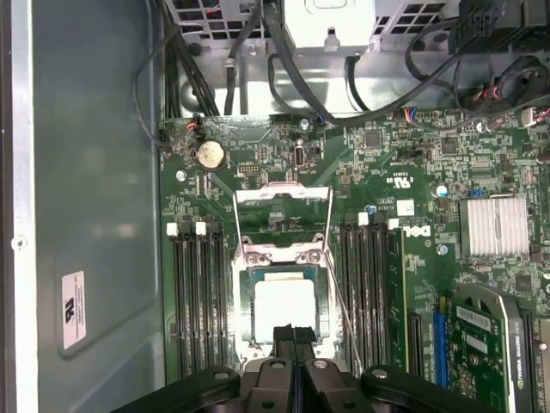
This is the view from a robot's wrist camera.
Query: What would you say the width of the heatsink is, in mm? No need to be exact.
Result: That'd be about 45 mm.
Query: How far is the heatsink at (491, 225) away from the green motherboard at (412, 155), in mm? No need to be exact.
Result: Roughly 78 mm.
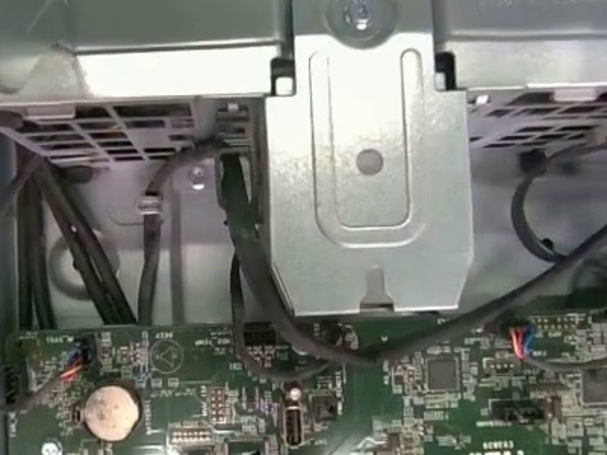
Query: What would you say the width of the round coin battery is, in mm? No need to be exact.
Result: That'd be about 21 mm.
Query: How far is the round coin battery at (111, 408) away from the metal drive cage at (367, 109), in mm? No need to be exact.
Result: Roughly 141 mm.
